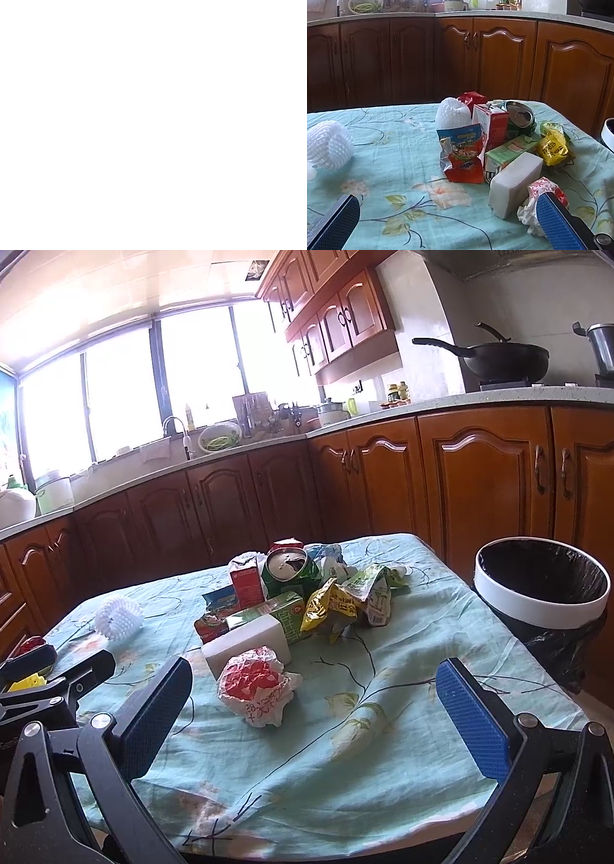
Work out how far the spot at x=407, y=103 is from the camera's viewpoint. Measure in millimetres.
1630
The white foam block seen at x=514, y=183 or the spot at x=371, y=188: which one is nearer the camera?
white foam block seen at x=514, y=183
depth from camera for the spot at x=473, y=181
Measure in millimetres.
279
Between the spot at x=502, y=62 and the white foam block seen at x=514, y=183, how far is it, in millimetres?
976
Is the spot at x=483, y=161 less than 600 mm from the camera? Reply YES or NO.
YES
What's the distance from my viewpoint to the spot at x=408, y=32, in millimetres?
1412
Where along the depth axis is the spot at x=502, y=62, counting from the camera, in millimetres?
1089
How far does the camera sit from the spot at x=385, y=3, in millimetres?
1532
